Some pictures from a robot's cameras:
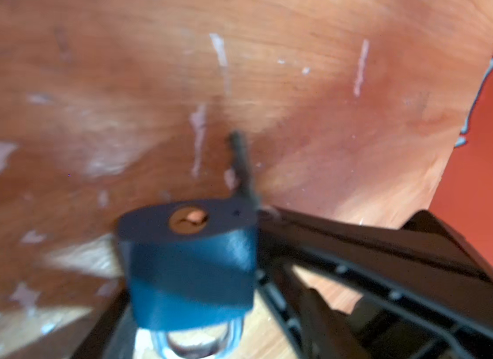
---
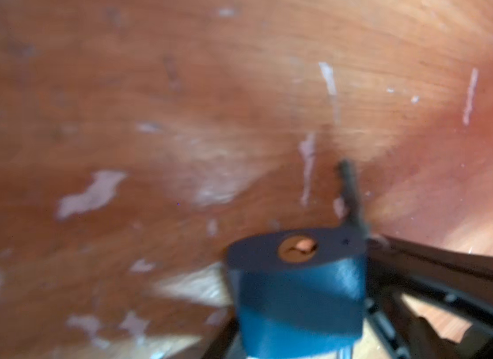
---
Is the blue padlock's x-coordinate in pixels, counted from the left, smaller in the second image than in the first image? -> no
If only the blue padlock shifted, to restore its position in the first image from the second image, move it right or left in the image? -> left
